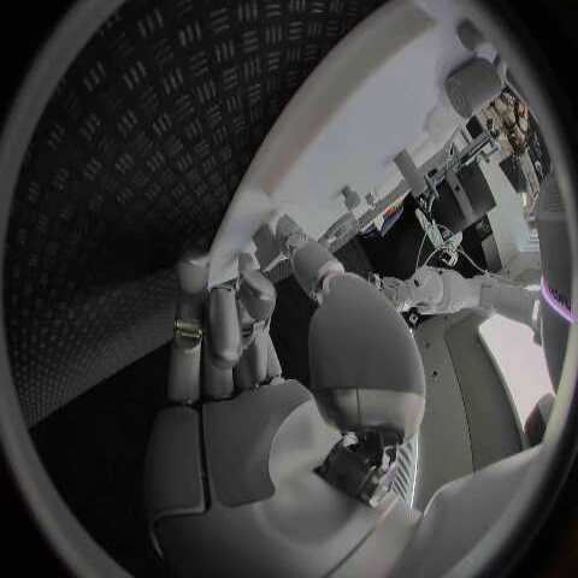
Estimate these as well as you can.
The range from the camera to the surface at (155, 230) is 68 mm.
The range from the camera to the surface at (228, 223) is 94 mm.
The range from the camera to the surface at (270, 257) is 123 mm.
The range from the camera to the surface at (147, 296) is 103 mm.
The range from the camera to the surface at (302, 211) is 144 mm.
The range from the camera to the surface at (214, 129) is 49 mm.
